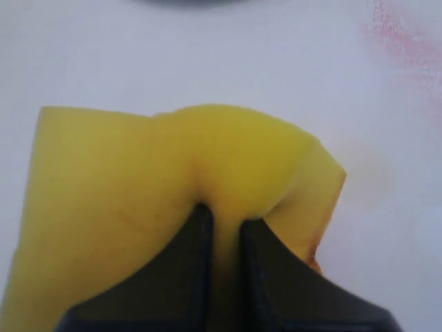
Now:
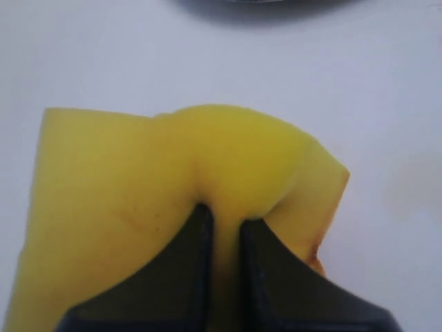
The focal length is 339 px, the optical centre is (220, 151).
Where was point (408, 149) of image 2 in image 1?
[324, 132]
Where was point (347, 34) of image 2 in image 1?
[274, 17]
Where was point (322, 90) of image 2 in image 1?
[249, 75]
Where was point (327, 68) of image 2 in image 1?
[254, 51]
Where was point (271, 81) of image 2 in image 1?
[201, 64]
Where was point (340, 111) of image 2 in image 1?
[264, 96]
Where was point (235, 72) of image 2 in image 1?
[166, 55]
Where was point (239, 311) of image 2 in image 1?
on the gripper
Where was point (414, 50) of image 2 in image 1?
[334, 35]
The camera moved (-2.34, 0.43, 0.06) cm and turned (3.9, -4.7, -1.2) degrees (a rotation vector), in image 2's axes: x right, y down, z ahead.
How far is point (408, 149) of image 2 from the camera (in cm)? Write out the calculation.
Match in image 1: (324, 132)
Lens distortion: small
Without the rotation = (324, 132) rotated by (-3.9, 4.7, 1.2) degrees = (355, 157)
Shift in x = 355 − 408 = -53 px
Pixels from centre = 355 − 220 = 135 px
Depth = (focal length × move right − pixels from centre × move ahead) ÷ shift = (339 × (-2.34) − 135 × 0.06) ÷ (-53) = (-793.26 − 8.1) ÷ (-53) = -801.36 ÷ (-53) = 15.1 cm
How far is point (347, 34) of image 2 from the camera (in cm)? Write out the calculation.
Match in image 1: (274, 17)
Lens distortion: small
Without the rotation = (274, 17) rotated by (-3.9, 4.7, 1.2) degrees = (304, 42)
Shift in x = 304 − 347 = -43 px
Pixels from centre = 304 − 220 = 84 px
Depth = (focal length × move right − pixels from centre × move ahead) ÷ shift = (339 × (-2.34) − 84 × 0.06) ÷ (-43) = (-793.26 − 5.04) ÷ (-43) = -798.3 ÷ (-43) = 18.6 cm
